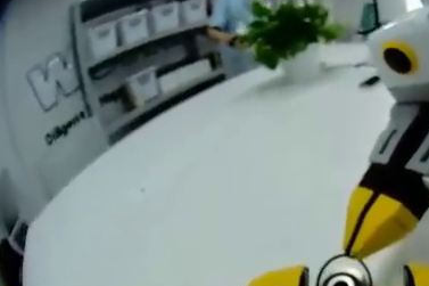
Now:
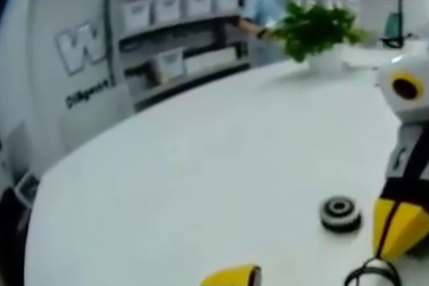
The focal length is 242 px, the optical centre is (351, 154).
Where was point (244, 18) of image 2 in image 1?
[212, 27]
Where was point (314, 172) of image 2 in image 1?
[301, 220]
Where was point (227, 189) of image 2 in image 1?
[200, 253]
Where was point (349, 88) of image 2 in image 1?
[331, 92]
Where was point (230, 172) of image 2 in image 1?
[202, 227]
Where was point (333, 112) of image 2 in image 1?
[316, 126]
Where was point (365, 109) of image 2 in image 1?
[353, 119]
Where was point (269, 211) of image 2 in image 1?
out of view
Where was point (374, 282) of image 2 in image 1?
out of view
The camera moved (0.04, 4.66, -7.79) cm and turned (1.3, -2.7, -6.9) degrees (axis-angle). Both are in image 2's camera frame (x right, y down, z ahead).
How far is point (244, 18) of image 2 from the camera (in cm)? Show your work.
Match in image 1: (212, 27)
Lens distortion: too large to triangulate
Depth ≈ 143.5 cm
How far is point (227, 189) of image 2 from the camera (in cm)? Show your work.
Match in image 1: (200, 253)
Lens distortion: too large to triangulate
Depth ≈ 29.7 cm
